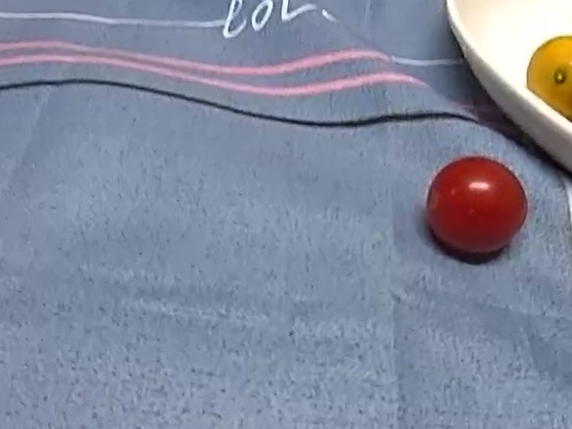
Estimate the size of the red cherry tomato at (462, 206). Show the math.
True span ~ 3.1 cm
Endpoints: (426, 206), (526, 206)
Span in the image = 526 - 426 = 100 px
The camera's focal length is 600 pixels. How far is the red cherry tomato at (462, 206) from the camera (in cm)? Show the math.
Distance = focal length * true span / span in the image = 600 * 3.1 / 100 = 18.6 cm
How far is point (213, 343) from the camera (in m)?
0.155
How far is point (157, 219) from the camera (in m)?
0.179
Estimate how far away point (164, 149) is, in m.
0.199
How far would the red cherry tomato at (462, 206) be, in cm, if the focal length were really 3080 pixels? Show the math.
Distance = focal length * true span / span in the image = 3080 * 3.1 / 100 = 95.5 cm
